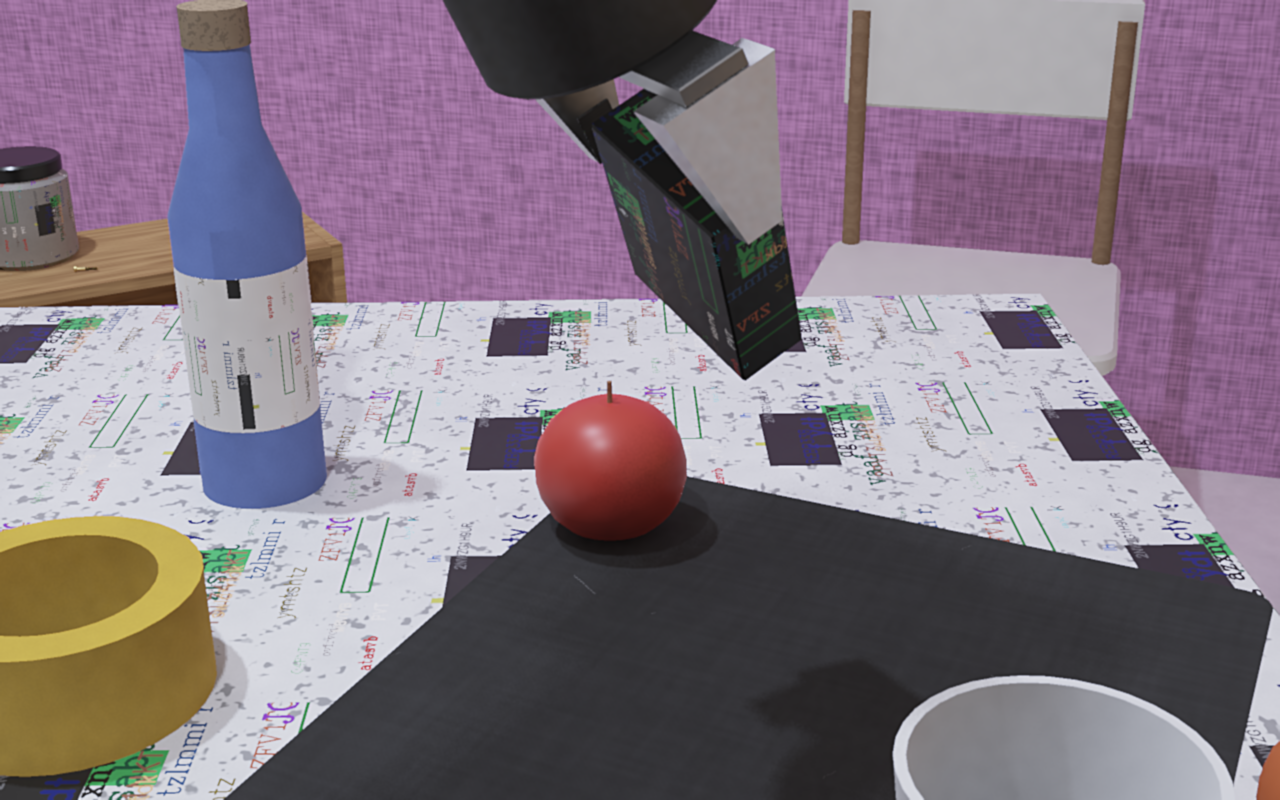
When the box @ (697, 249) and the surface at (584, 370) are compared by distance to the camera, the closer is the box @ (697, 249).
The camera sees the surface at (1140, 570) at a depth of 70 cm.
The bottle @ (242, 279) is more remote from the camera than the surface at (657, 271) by 16 cm.
